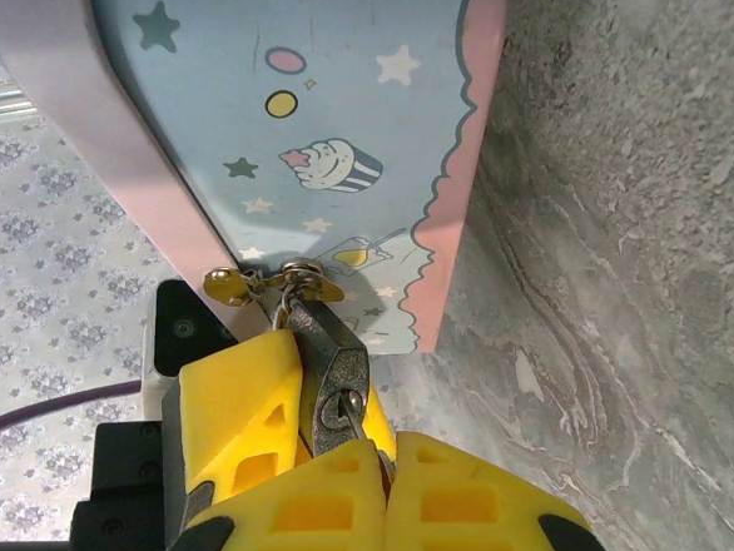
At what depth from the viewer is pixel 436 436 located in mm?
418

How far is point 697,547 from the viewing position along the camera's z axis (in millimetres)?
100

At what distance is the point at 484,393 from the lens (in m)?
0.24

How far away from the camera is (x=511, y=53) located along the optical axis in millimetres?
134

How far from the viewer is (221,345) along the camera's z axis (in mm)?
202

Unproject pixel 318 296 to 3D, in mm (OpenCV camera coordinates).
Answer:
(-13, 5, 130)

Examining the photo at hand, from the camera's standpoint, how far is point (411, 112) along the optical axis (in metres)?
0.08

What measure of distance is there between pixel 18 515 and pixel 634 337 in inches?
34.59

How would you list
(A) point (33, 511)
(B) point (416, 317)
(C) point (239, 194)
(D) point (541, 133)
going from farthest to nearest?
1. (A) point (33, 511)
2. (B) point (416, 317)
3. (D) point (541, 133)
4. (C) point (239, 194)

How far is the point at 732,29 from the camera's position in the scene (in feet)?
0.22

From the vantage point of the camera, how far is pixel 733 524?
0.09m

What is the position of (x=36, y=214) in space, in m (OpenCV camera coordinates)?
(-0.489, -0.090, 0.731)

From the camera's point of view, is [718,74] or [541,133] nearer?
[718,74]

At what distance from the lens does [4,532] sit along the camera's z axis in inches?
27.59

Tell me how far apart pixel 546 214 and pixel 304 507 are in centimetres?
9.9

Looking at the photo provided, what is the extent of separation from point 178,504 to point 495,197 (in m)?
0.13

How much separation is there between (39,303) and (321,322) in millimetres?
766

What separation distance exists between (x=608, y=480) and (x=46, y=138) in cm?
85.8

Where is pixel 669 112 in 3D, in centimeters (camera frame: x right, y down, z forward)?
(5.2, -2.8, 8.2)

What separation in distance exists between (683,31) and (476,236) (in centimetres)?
12.4

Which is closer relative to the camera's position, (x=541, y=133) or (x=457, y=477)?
(x=457, y=477)

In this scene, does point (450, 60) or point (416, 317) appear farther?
point (416, 317)

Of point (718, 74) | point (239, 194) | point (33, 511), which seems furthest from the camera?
point (33, 511)
